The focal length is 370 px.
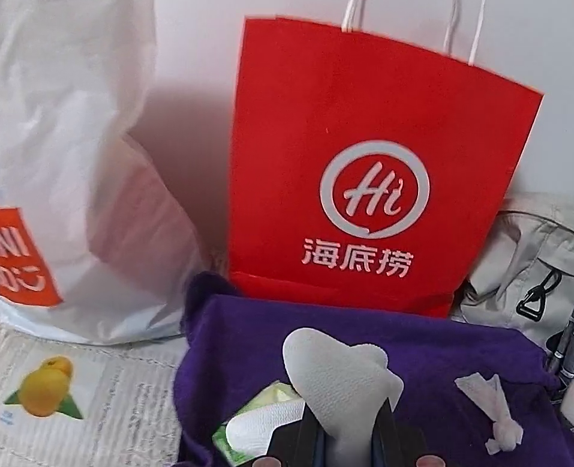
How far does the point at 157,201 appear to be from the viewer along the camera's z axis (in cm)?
27.7

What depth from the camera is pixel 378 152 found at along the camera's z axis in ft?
0.864

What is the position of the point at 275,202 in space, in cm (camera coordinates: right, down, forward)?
(-1.0, -2.5, 29.5)

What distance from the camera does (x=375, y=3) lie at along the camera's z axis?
0.293 meters

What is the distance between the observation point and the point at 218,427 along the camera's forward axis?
0.794 ft

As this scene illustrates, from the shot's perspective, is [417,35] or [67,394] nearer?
[67,394]

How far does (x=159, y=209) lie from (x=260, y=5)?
0.206 m

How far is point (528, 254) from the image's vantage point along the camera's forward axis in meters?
0.317

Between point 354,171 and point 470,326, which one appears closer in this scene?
point 354,171

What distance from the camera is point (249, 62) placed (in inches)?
9.33

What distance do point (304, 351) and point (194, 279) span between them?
24.6 cm

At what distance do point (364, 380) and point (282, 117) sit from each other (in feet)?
0.664

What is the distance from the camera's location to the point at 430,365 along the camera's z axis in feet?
1.074

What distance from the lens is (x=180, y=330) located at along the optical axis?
0.322m

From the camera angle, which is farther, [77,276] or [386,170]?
[386,170]

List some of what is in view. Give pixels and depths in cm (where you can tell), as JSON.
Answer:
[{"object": "white plastic bag", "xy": [51, 154], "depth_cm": 18.6}, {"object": "red paper bag", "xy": [375, 172], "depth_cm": 27.2}, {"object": "purple cloth", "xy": [411, 352], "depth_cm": 33.6}, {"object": "crumpled white tissue", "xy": [495, 412], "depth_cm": 27.3}, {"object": "green tissue pack", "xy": [272, 397]}, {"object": "white knit glove", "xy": [339, 388], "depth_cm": 9.1}]

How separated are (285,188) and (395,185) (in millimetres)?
85

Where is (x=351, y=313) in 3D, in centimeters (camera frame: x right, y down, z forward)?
(6.0, 7.5, 33.5)
